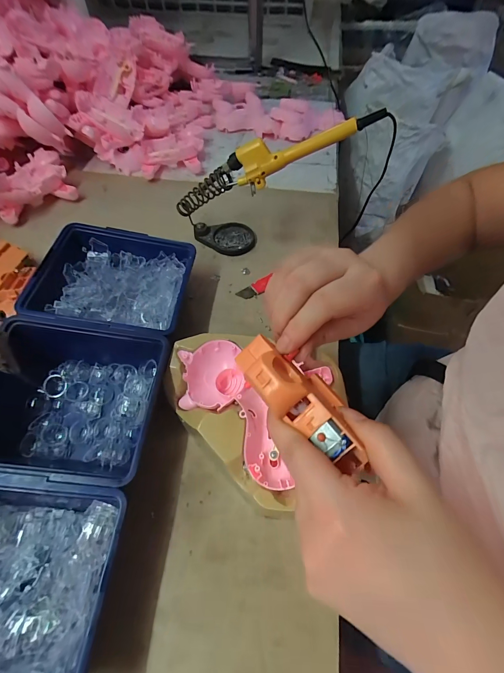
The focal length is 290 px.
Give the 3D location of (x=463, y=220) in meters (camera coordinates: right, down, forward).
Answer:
(0.219, -0.120, 0.303)

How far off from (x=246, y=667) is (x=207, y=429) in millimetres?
176

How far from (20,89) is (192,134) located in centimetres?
27.1

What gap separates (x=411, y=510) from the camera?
12.4 cm

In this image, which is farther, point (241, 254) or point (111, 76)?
point (111, 76)

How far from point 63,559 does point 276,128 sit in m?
0.75

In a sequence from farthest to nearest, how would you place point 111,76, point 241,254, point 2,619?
1. point 111,76
2. point 241,254
3. point 2,619

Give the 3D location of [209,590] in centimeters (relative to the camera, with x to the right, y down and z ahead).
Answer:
(-3.5, 21.3, 24.6)

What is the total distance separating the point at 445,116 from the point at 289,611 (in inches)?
47.92

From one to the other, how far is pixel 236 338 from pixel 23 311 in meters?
0.22

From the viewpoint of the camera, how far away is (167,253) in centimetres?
38.5

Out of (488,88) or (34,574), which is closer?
(34,574)

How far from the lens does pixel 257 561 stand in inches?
10.02

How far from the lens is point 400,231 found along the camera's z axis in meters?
0.26

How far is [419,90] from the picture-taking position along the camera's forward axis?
2.597 feet

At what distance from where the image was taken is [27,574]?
0.24 m

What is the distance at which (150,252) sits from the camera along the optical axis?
1.276 feet

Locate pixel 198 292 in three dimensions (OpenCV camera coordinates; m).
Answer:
(-0.075, -0.062, 0.414)

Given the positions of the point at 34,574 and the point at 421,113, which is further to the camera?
the point at 421,113

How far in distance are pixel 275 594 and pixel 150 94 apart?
867 mm

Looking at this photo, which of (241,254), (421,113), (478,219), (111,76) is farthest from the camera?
(421,113)

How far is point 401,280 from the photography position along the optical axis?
24.7 cm

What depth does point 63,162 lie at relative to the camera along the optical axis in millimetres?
575
